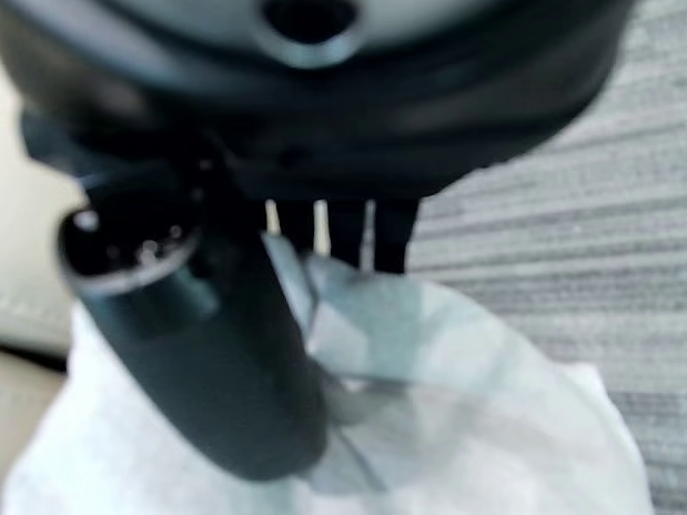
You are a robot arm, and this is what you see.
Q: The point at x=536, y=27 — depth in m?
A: Maybe 0.044m.
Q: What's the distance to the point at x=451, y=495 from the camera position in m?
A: Looks like 0.110m.
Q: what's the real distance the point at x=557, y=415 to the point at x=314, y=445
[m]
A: Close to 0.099m.
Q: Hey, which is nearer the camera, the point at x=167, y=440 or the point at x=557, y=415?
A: Pretty sure it's the point at x=167, y=440.
